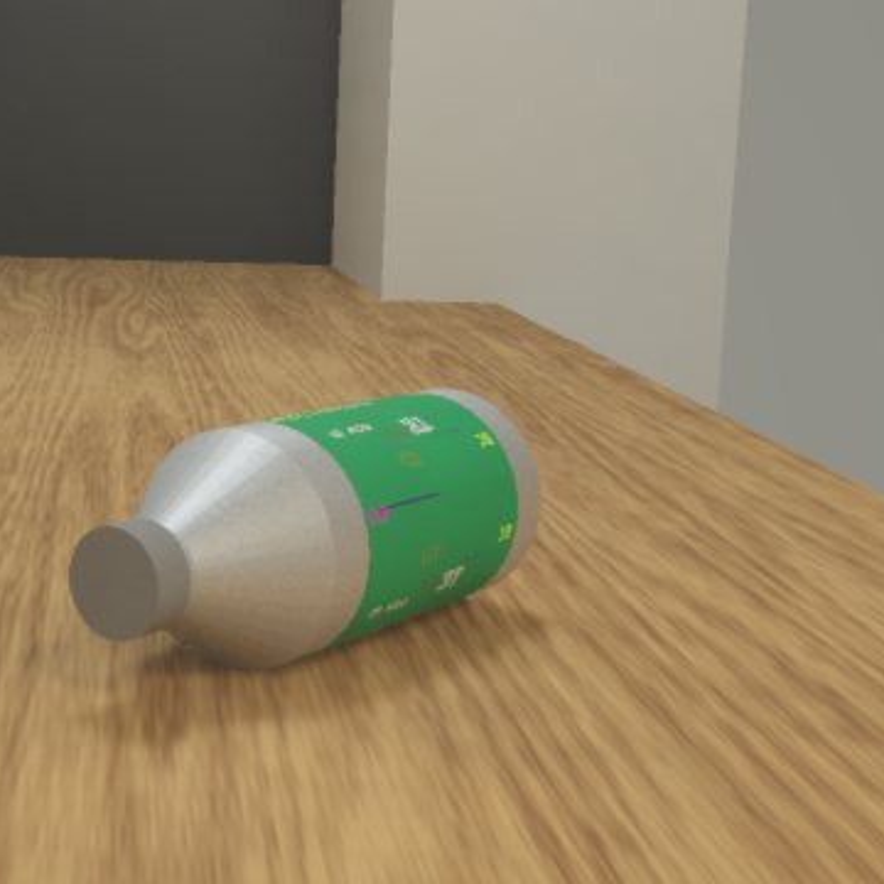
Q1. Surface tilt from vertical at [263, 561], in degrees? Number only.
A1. 8

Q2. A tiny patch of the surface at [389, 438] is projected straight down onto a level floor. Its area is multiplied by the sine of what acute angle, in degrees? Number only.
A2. 57

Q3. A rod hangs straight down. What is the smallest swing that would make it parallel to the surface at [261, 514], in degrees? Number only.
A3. 32

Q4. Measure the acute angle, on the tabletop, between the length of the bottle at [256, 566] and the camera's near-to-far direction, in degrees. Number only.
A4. 30

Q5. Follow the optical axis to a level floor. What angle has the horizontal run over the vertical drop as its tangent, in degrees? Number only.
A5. 81

